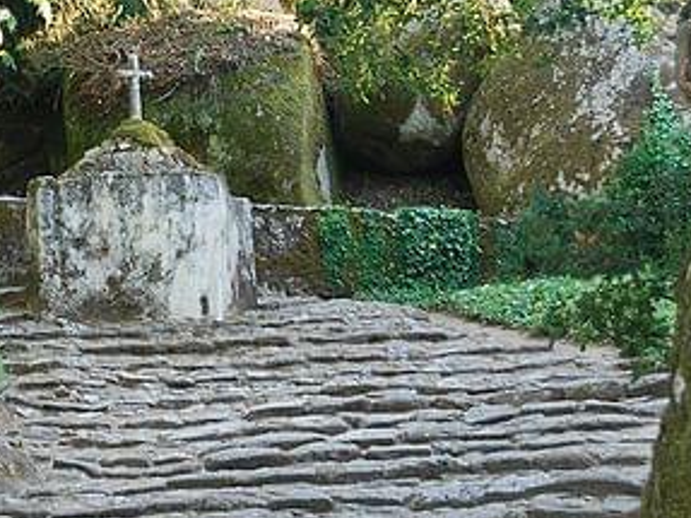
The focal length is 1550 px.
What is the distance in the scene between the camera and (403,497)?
8.20 m

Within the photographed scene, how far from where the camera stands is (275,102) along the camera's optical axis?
21378 mm

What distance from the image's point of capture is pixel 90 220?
15.5 metres

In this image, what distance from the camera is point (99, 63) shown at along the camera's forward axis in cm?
2165

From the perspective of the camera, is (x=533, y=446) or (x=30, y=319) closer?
(x=533, y=446)

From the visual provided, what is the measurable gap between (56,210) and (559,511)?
9.08 meters

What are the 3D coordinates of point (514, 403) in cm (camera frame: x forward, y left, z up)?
(1088, -114, -99)

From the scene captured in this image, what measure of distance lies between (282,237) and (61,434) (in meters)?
9.58

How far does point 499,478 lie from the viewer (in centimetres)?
851

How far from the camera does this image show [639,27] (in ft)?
28.5

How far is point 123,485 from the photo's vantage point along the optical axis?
881 cm

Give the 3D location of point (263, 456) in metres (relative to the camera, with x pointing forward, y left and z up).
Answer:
(9.28, 0.49, -1.18)

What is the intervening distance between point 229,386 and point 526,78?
1122 cm

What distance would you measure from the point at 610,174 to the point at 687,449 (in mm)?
16739

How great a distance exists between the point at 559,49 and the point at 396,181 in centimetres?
383

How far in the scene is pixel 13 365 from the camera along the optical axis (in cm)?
1254

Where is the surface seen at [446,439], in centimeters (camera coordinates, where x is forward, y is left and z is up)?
(971, -61, -111)

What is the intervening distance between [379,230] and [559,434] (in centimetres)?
1051

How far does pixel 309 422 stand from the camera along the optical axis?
10387 mm
